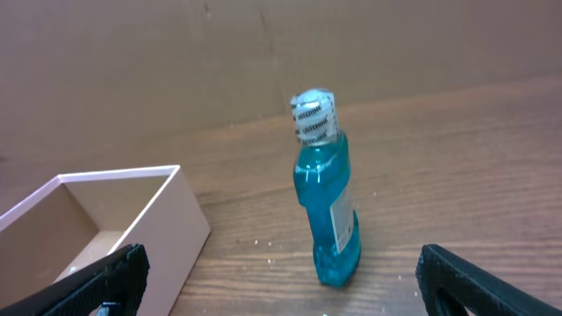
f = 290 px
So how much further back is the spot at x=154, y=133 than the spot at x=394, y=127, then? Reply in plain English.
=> The distance from the camera to the spot at x=154, y=133 exceeds that to the spot at x=394, y=127 by 21.7 centimetres.
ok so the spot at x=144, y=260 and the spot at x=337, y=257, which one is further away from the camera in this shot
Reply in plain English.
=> From the camera's viewpoint, the farther of the spot at x=144, y=260 and the spot at x=337, y=257 is the spot at x=337, y=257.
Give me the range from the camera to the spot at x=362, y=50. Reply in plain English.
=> Looking through the camera, the spot at x=362, y=50 is about 53.0 centimetres away.
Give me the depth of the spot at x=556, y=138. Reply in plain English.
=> From the viewpoint of this photo, the spot at x=556, y=138 is 36.2 centimetres away.
